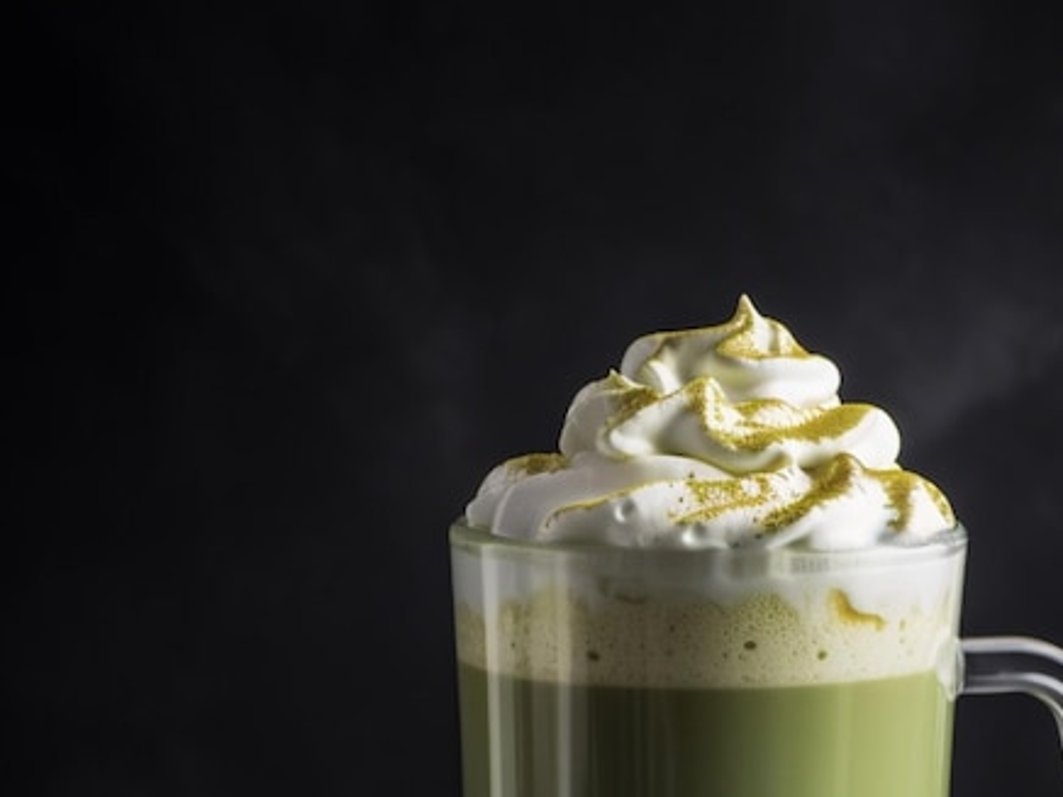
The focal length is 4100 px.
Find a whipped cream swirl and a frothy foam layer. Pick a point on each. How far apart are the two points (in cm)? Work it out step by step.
Whipped cream swirl: at (715, 454), depth ≈ 70.3 cm
Frothy foam layer: at (703, 615), depth ≈ 69.1 cm
Offset in the image plane ≈ 2.8 cm
Depth offset = 70.3 - 69.1 = 1.2 cm
Distance = sqrt(offset in the image plane^2 + depth offset^2) = sqrt(2.8^2 + 1.2^2) = 3.0 cm
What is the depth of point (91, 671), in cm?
103.2
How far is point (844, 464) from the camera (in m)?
0.70
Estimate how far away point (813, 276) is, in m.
1.00
